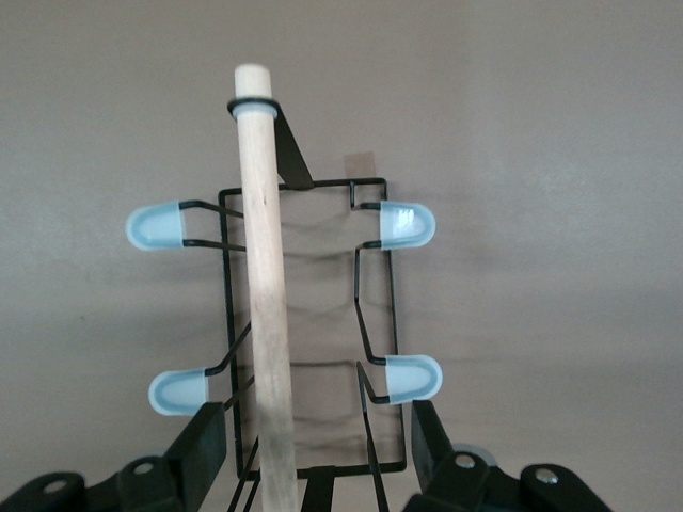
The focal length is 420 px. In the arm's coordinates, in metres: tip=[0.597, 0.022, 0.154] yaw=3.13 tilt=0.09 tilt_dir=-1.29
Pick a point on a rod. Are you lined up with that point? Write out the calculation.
Rod: pixel (265, 309)
Spot straight below the gripper: (337, 338)
Error right in the picture ≈ -0.017 m
Error up in the picture ≈ 0.045 m
Picture right, in the arm's axes = (cos(yaw), sin(yaw)) = (cos(3.13), sin(3.13)) = (-1.000, 0.012)
Picture up, in the arm's axes = (-sin(yaw), cos(yaw)) = (-0.012, -1.000)
Move = error right × picture right + error up × picture up = -0.017 × (-1.000, 0.012) + 0.045 × (-0.012, -1.000) = (0.016, -0.045) m
New position = tip + move = (0.597, 0.022) + (0.016, -0.045) = (0.613, -0.023) m
Distance to move = √(0.016² + (-0.045)²) = 0.048 m
Lined up (within 0.02 m)? 0.048 ≥ 0.02, so no
